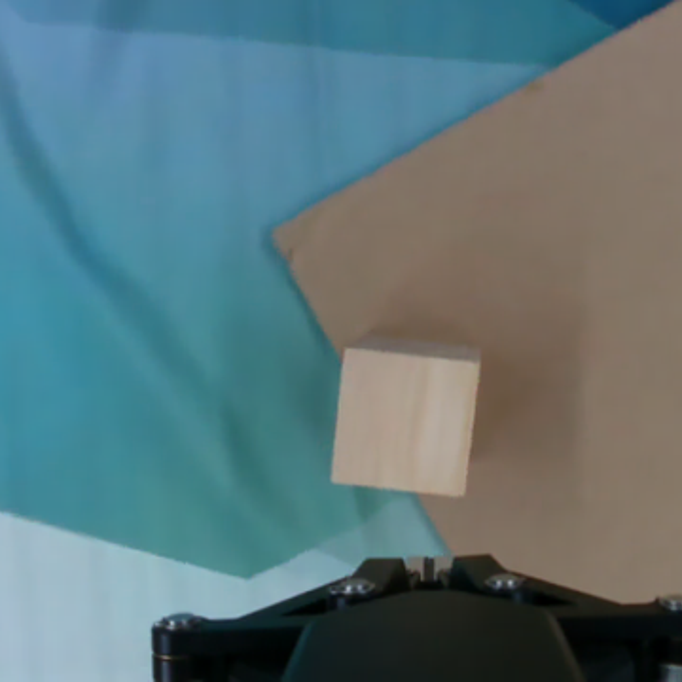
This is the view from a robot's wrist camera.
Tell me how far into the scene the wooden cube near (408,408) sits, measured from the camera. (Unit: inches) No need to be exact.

I'd estimate 14in.

